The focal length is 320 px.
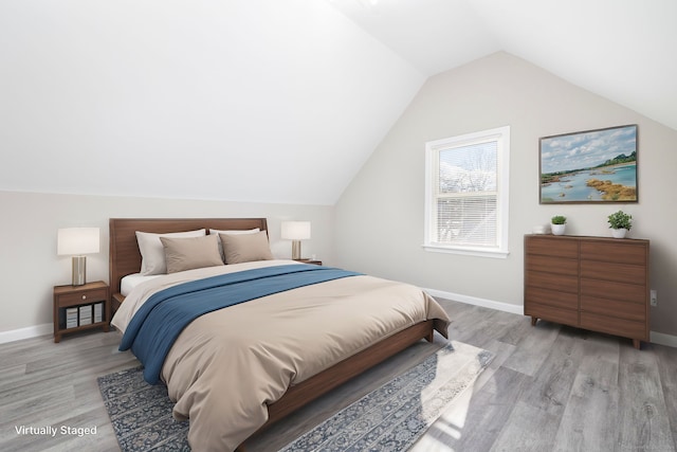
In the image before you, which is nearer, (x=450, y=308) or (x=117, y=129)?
(x=117, y=129)

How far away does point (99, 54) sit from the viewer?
7.72ft

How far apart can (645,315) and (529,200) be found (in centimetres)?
141

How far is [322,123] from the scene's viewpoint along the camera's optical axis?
13.2 ft

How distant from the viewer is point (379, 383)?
2141mm

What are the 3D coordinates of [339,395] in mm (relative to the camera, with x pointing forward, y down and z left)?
(2010, 1068, -3)

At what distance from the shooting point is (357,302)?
90.0 inches

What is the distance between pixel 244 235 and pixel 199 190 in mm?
805

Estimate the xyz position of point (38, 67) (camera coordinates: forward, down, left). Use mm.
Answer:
(2258, -1125, 2126)

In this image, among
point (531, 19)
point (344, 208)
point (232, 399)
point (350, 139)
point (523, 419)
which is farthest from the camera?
point (344, 208)

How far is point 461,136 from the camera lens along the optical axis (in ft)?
13.1

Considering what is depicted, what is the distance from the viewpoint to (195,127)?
3.23 m

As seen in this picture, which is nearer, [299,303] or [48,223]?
[299,303]

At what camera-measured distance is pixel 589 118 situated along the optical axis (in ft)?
10.1

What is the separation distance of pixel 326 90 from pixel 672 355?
397cm

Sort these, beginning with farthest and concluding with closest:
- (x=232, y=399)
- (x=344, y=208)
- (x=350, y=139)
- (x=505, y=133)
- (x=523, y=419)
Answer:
(x=344, y=208)
(x=350, y=139)
(x=505, y=133)
(x=523, y=419)
(x=232, y=399)

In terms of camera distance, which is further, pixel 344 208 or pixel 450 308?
pixel 344 208

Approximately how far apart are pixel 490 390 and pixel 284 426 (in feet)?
4.33

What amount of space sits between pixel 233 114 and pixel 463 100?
2.77 metres

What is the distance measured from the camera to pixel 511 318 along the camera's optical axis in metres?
3.45

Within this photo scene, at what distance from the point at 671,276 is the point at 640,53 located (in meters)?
2.01

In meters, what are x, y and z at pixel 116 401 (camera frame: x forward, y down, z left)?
(1.92, 1.06, 1.33)

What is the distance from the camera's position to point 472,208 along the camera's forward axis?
4035mm
